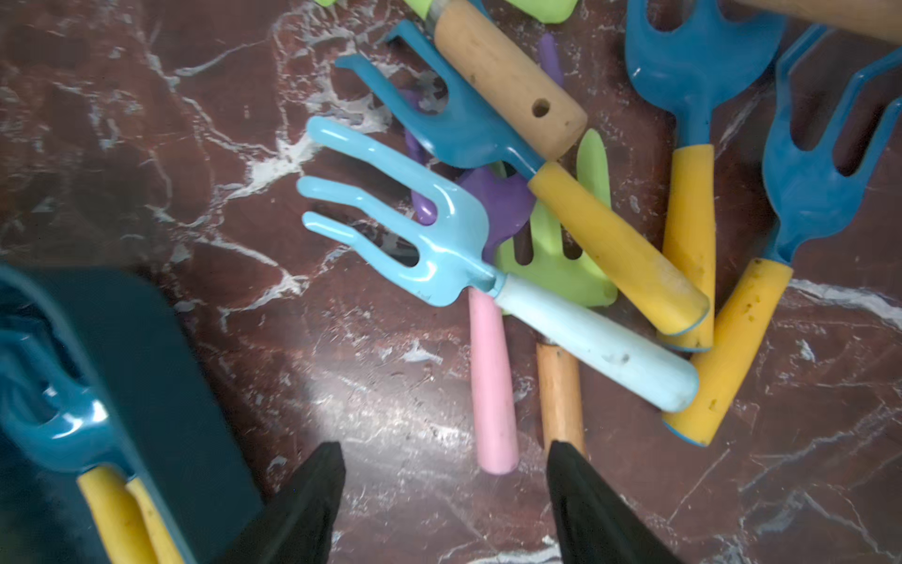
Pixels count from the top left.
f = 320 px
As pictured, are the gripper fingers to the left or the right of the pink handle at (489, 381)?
Left.
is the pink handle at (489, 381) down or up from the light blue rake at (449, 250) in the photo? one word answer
Down.
